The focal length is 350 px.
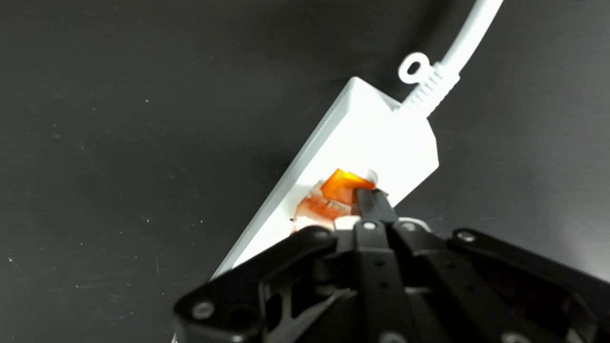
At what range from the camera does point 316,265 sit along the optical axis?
0.118 m

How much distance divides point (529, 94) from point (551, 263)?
9.9cm

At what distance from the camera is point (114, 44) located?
0.186m

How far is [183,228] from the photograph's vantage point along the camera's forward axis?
10.86 inches

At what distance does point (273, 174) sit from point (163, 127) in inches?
2.89

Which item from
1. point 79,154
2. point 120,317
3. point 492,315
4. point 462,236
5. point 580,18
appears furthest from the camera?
point 120,317

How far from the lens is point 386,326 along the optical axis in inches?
2.85

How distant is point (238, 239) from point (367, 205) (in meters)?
0.142

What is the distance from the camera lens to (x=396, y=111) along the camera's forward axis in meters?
0.158

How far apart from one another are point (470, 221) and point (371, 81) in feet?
0.390

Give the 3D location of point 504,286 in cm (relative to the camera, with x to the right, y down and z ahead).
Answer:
(6.2, 3.5, 10.9)

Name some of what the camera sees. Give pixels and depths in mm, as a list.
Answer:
- orange switch [345,186]: 170 mm

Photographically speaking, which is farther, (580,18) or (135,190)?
(135,190)

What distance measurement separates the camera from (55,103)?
216 millimetres

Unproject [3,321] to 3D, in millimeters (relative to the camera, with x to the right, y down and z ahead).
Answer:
(-389, 191, 449)

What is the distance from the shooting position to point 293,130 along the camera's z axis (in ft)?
0.667

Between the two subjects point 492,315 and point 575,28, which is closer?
point 492,315

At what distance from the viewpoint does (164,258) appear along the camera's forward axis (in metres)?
0.306
